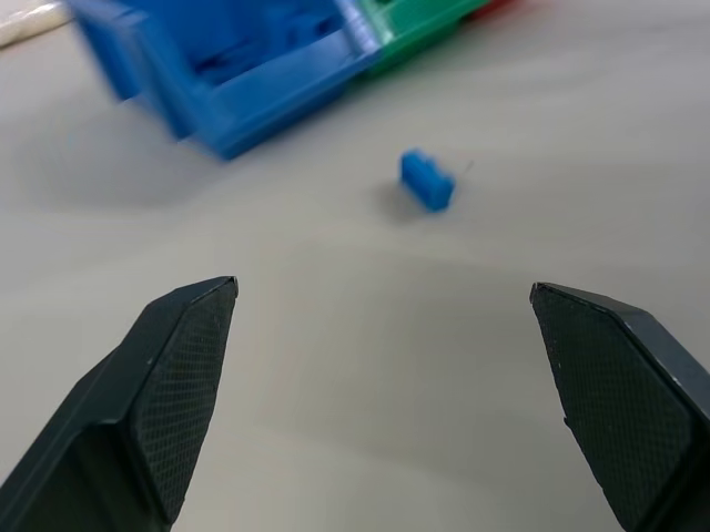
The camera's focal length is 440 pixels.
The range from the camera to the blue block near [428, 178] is 195 mm.
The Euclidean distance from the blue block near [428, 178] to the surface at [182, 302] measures 143 mm.
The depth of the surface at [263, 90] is 220 mm.
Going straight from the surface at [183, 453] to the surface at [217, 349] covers 22 mm.
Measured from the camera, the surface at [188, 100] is 240 mm away.
